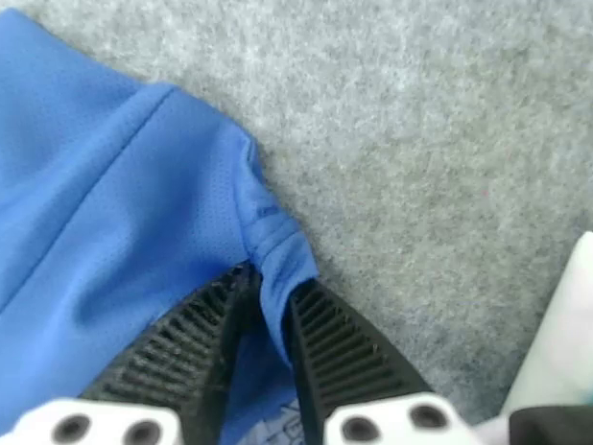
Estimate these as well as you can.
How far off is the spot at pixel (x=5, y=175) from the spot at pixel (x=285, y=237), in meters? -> 0.080
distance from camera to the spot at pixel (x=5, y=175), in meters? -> 0.123
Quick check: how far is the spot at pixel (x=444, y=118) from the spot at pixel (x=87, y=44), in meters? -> 0.103
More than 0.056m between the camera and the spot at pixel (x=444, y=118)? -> Yes
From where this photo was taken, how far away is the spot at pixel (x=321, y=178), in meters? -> 0.128
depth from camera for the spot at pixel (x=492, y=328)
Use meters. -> 0.135
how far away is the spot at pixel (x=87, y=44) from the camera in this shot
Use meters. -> 0.122
